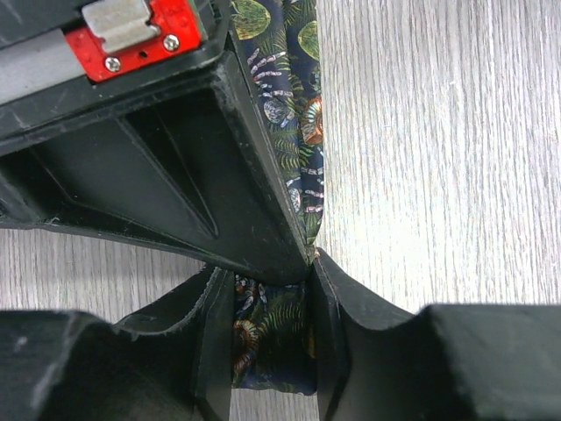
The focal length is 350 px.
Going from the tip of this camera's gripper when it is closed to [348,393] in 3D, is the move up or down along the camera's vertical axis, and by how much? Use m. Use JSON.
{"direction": "down", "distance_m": 0.019}

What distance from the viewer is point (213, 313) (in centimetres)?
8.9

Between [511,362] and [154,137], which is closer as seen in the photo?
[511,362]

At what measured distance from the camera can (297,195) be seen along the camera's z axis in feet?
0.42

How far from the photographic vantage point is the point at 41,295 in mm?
153

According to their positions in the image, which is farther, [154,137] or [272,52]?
[272,52]

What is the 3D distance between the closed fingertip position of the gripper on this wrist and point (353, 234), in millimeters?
36

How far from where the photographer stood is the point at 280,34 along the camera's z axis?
0.13m

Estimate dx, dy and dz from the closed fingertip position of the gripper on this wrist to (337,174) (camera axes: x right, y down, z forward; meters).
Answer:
(0.028, -0.035, 0.003)

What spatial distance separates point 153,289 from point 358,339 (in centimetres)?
11.6

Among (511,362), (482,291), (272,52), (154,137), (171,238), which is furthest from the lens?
(482,291)

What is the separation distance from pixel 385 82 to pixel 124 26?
128 mm

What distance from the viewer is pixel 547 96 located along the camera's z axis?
0.15 metres

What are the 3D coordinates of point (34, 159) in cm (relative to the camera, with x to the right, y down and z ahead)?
(-5.7, -1.2, 7.9)

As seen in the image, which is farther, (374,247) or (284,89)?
(374,247)

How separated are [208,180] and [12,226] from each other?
0.163 ft

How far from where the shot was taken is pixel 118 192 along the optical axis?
0.284 ft

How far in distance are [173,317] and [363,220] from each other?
3.95 inches

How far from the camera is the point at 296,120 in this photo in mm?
130

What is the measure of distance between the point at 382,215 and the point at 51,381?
0.14 m

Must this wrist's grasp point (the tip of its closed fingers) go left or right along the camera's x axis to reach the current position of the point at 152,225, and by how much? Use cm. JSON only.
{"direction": "left", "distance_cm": 3.2}

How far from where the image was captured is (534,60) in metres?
0.15

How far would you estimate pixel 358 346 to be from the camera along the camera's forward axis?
60mm

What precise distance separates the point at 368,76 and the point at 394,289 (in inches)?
3.75

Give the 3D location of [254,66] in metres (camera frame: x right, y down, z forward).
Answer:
(-0.010, -0.054, 0.126)

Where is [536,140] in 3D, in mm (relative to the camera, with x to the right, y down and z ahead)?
(114, -32, 151)

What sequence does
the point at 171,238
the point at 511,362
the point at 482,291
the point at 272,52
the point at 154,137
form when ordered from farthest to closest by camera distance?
the point at 482,291 → the point at 272,52 → the point at 171,238 → the point at 154,137 → the point at 511,362
